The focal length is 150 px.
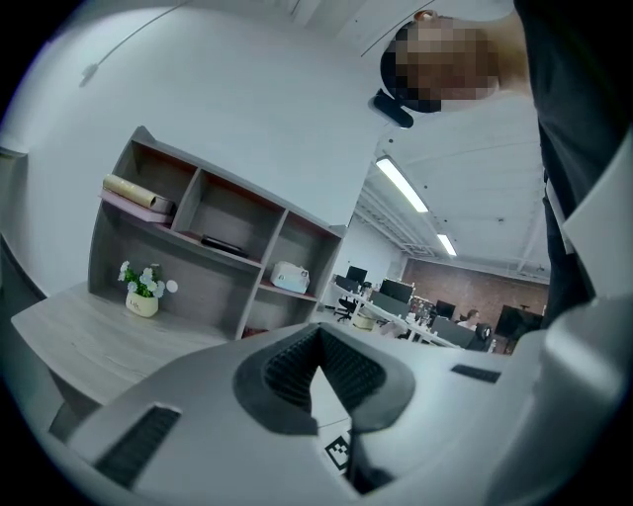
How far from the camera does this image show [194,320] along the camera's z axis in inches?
18.39

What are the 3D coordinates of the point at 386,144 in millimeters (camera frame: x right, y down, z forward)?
(897, -1402, 1576)

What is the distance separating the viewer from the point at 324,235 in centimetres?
63.7

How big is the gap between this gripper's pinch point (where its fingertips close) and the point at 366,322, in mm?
2885

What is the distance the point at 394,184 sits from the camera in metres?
2.248

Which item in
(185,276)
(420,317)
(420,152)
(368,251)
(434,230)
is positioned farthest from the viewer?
(368,251)

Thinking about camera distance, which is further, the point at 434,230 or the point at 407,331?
the point at 434,230

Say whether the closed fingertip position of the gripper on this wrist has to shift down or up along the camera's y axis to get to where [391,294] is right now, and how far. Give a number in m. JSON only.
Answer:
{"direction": "down", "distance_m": 0.641}

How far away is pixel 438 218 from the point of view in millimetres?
2568

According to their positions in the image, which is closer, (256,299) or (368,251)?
(256,299)

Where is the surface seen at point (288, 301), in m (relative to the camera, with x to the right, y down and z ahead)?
(-0.127, 0.220, 0.645)

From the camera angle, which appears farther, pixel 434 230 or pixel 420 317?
pixel 434 230

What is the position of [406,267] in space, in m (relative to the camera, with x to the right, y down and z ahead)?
(3.158, 0.506, 4.815)

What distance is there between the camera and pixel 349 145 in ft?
2.244

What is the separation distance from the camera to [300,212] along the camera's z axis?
0.499 metres

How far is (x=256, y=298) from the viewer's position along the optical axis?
58.0 centimetres

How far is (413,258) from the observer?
15.335 ft

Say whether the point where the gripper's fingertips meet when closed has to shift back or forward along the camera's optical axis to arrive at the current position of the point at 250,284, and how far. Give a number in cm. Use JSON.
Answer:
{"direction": "forward", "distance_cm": 45.0}

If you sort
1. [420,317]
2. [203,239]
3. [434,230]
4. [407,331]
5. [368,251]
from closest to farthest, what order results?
[203,239], [420,317], [407,331], [434,230], [368,251]

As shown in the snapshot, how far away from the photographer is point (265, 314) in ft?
1.980

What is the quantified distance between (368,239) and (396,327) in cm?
241.5

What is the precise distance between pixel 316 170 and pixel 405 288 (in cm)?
230.3

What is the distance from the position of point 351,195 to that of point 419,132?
1.470 m

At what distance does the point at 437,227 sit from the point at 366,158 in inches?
124.15

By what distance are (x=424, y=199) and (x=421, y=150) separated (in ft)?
3.627

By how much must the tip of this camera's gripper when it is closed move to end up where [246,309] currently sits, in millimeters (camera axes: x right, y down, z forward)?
(-241, 137, 345)

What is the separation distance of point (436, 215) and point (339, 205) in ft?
9.855
